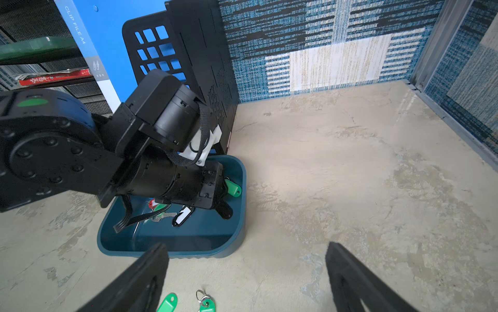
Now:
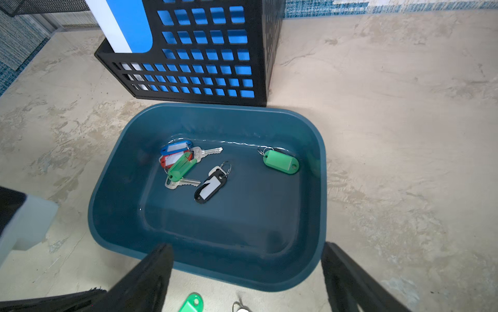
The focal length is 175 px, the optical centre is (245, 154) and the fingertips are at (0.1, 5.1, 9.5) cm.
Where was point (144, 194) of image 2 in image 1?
[135, 229]
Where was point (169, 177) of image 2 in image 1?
[154, 214]
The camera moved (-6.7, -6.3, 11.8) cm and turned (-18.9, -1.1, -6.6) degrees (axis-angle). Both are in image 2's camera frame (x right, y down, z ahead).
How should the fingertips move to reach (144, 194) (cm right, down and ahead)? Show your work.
In image 1: (135, 229)
Lens distortion: small, but non-square pixels can throw off triangulation
Depth by eye ~ 25.7 cm
Right of the camera ~ -15.0 cm
Down from the camera ~ 5.5 cm
From the fingertips = (right, down, depth) - fingertips = (-15.0, 5.5, 25.7) - (0.1, 5.1, 9.5) = (-15.1, 0.4, 16.2) cm
Between the fingers? no
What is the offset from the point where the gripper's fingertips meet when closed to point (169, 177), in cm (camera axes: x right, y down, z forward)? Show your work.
In image 1: (154, 214)
Lens distortion: small, but non-square pixels can throw off triangulation
Depth by eye ~ 25.7 cm
Right of the camera ~ -11.3 cm
Down from the camera ~ 3.2 cm
From the fingertips = (right, down, depth) - fingertips = (-11.3, 3.2, 25.7) - (0.1, 5.1, 9.5) = (-11.4, -1.9, 16.2) cm
Between the fingers? no
